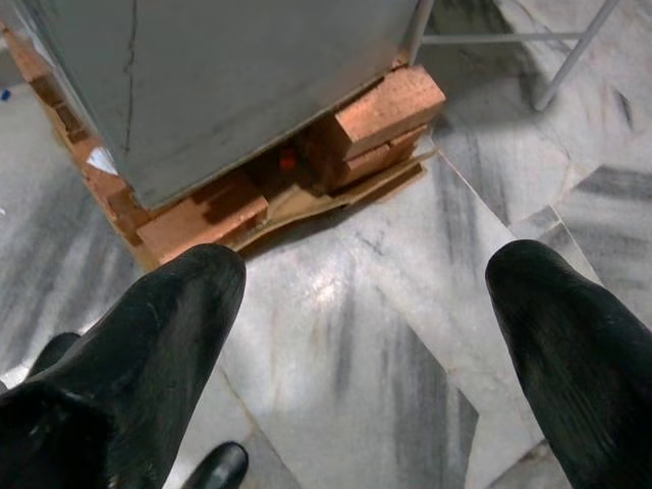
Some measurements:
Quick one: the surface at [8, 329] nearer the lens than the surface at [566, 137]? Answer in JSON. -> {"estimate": true}
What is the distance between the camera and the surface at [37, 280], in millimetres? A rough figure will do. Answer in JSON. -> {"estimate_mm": 652}
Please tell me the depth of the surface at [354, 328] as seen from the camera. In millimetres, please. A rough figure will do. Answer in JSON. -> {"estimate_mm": 726}
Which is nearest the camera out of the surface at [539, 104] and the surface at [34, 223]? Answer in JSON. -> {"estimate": "surface at [34, 223]"}
